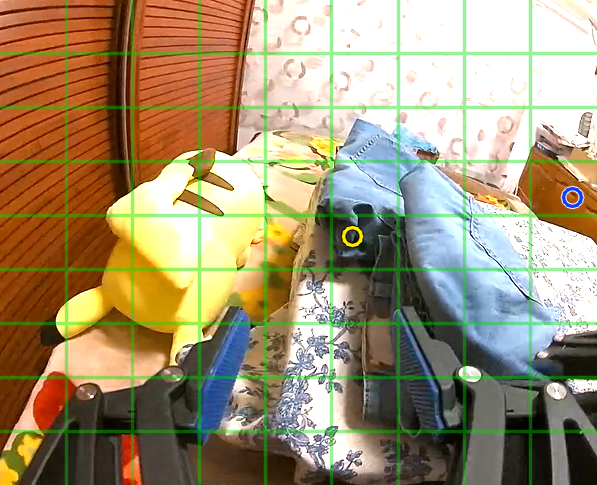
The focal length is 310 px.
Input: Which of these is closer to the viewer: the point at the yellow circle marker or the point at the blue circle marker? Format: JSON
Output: {"value": "point at the yellow circle marker"}
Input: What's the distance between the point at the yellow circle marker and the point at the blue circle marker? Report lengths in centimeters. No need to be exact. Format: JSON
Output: {"value_cm": 204}
